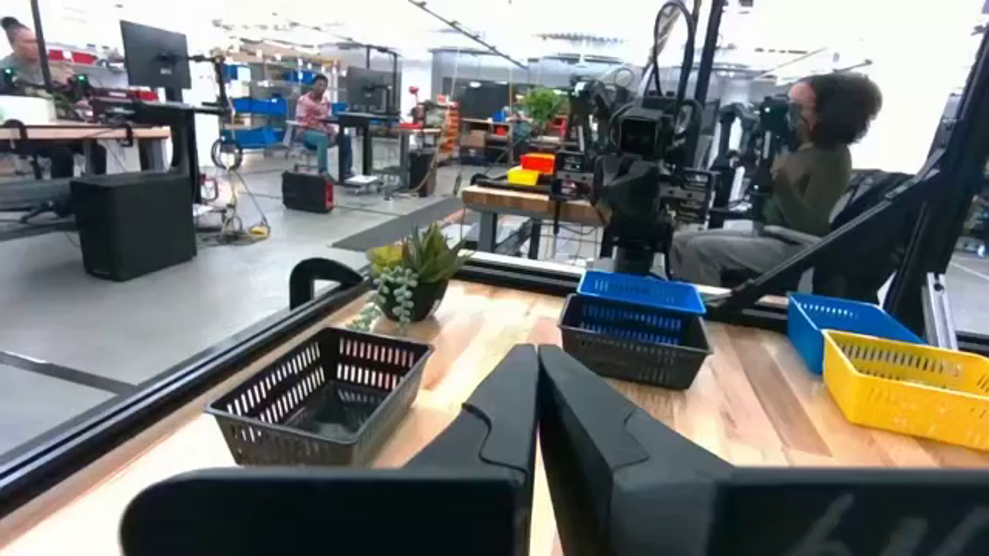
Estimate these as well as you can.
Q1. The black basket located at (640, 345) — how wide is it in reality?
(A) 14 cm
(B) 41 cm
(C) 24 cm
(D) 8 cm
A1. (A) 14 cm

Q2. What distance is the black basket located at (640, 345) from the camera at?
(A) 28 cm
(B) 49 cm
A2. (B) 49 cm

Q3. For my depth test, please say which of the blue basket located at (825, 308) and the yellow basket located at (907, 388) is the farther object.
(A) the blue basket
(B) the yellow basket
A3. (A) the blue basket

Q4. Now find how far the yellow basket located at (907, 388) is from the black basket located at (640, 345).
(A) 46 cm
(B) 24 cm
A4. (B) 24 cm

